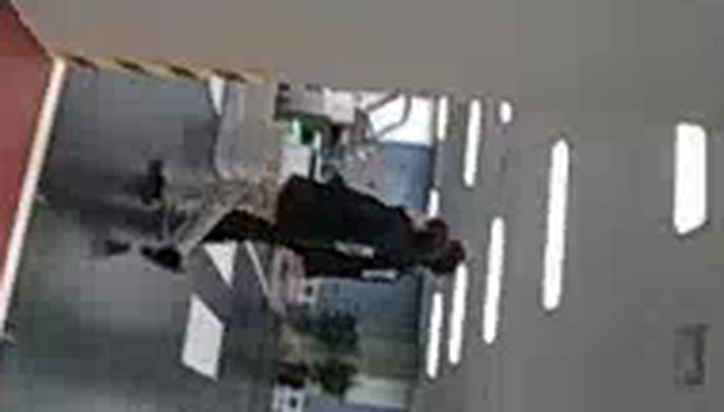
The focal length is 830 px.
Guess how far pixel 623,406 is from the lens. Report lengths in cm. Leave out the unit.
466.2

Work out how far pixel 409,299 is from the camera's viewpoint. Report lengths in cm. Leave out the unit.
1432.4

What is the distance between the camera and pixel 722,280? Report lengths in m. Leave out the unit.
3.688

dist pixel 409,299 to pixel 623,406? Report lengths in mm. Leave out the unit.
9695

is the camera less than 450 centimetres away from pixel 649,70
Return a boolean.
True

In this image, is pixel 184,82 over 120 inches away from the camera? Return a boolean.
True

